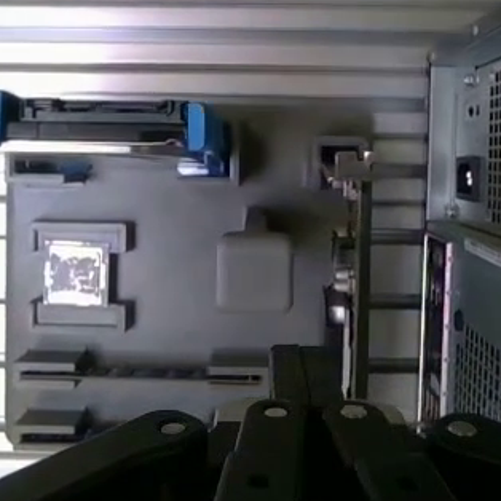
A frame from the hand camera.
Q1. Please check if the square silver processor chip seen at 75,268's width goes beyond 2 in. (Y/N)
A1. N

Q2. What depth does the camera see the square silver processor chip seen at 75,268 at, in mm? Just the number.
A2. 362

